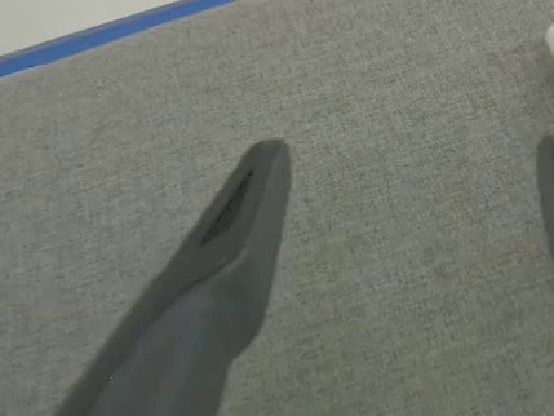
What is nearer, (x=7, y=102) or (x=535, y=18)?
(x=535, y=18)

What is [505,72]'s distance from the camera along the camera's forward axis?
16.8cm

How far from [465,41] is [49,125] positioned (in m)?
0.129

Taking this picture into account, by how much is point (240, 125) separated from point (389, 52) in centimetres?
4.9

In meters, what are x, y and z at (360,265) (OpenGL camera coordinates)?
(0.022, -0.014, -0.164)

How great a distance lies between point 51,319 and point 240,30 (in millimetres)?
98

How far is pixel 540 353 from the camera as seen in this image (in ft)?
0.481

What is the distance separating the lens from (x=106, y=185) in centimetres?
19.2

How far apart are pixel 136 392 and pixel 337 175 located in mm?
108

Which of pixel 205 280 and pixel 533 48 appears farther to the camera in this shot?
pixel 533 48

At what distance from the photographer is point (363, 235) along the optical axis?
166mm

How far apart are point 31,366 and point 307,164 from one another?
0.087m

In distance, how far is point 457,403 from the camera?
5.88 inches

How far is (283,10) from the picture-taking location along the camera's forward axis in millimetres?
197

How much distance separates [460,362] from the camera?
0.496ft

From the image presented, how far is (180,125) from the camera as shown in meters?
0.193

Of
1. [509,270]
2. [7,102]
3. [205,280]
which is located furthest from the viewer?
[7,102]

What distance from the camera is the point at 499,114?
0.542 feet

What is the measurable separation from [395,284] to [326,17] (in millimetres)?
86

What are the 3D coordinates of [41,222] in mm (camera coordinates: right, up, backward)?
(-65, -3, -194)

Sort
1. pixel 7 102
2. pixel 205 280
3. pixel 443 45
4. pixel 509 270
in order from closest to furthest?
1. pixel 205 280
2. pixel 509 270
3. pixel 443 45
4. pixel 7 102

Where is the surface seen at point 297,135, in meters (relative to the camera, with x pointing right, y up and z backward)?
(0.006, 0.021, -0.180)
